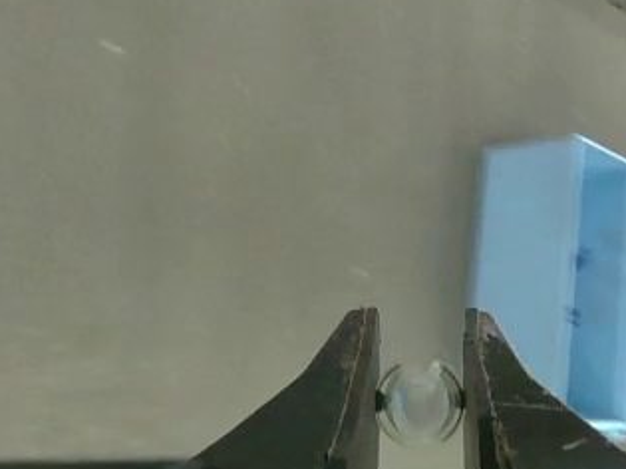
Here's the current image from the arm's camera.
Tell me how far into the scene pixel 120,299 sits, measured from the camera. Answer in cm. Answer in a sentence.
Looking through the camera, pixel 120,299 is about 32.9 cm away.
Tell me how far into the scene pixel 277,78 sits, measured from the camera. Answer in cm. Answer in a sentence.
Looking through the camera, pixel 277,78 is about 38.3 cm away.
Tell me how far into the scene pixel 603,66 sits, measured from the camera. Answer in cm. Answer in a sentence.
Looking through the camera, pixel 603,66 is about 59.3 cm away.
Tell me how far into the scene pixel 74,54 sits, measured from the camera. Answer in cm. Answer in a sentence.
Looking through the camera, pixel 74,54 is about 31.9 cm away.
